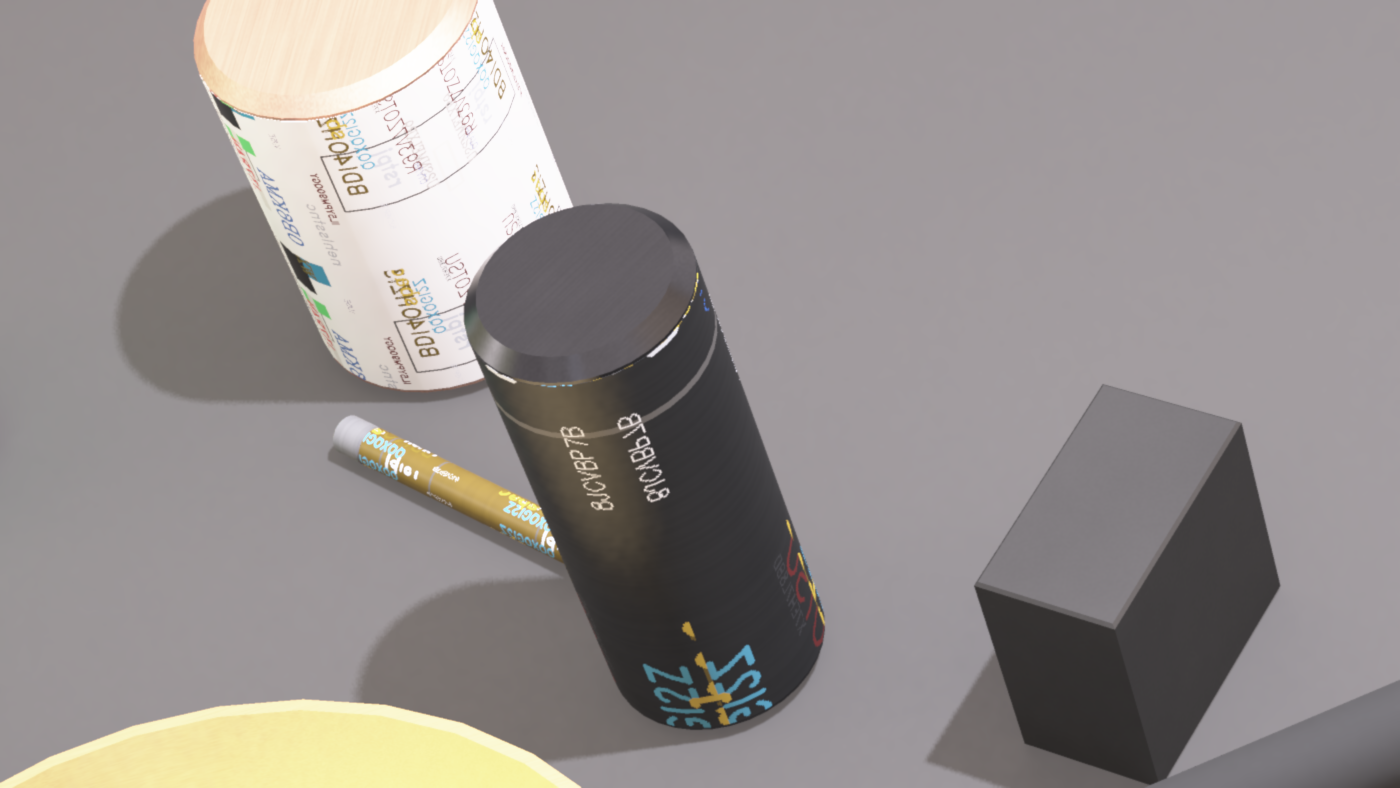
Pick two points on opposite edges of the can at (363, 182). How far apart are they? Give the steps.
True size ≈ 7.3 cm
Opposite edges: (268, 220), (536, 115)
Size in the image = √((536 − 268)² + (220 − 115)²) = 288 px
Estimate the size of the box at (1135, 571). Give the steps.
True size ≈ 9.0 cm
Opposite edges: (1032, 745), (1226, 418)
Size in the image = √((1226 − 1032)² + (745 − 418)²) = 380 px
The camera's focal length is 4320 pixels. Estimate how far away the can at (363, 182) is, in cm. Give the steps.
Depth = focal length × true size / size in the image = 4320 × 7.3 / 288 = 109.5 cm
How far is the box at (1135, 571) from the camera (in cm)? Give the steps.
Depth = focal length × true size / size in the image = 4320 × 9.0 / 380 = 102.3 cm
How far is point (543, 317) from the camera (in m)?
0.939
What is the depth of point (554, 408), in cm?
93.7
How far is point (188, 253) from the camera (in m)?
1.180
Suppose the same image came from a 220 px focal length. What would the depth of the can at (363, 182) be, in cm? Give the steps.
Depth = focal length × true size / size in the image = 220 × 7.3 / 288 = 5.6 cm
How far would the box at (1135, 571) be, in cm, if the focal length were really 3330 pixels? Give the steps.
Depth = focal length × true size / size in the image = 3330 × 9.0 / 380 = 78.9 cm
